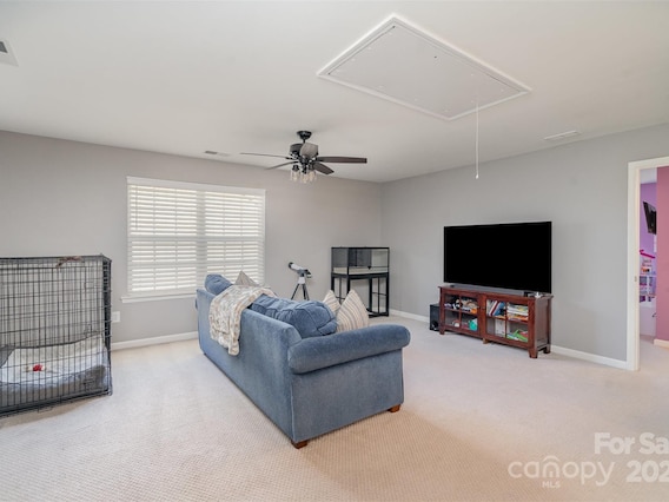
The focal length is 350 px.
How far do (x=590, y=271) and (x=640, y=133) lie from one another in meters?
1.46

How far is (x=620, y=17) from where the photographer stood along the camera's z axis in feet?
5.84

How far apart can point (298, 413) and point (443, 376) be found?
5.77ft

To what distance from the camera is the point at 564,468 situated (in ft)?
6.59

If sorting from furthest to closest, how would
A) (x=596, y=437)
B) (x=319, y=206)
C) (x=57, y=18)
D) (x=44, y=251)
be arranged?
(x=319, y=206)
(x=44, y=251)
(x=596, y=437)
(x=57, y=18)

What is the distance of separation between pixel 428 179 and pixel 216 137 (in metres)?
3.35

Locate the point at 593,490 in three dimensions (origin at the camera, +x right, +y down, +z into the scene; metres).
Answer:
(1.36, 1.26, 1.83)

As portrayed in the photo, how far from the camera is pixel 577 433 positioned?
7.77ft

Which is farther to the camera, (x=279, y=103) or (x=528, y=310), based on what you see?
(x=528, y=310)

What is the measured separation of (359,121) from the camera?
3.31 m

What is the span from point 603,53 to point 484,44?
76 cm

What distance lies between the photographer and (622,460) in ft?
6.85

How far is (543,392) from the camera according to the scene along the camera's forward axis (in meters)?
3.01

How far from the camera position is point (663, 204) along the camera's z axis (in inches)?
175

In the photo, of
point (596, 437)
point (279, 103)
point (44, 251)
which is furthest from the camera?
point (44, 251)

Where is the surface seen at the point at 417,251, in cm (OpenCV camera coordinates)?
(138, 1, 586)

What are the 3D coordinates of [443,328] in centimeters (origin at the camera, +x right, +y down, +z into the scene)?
(153, 108, 492)

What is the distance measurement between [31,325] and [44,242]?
0.89 metres

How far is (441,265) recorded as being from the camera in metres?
5.48

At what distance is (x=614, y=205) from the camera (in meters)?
3.65

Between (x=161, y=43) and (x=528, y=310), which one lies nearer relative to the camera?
(x=161, y=43)

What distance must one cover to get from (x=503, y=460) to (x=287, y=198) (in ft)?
14.3

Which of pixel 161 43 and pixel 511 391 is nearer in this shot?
pixel 161 43
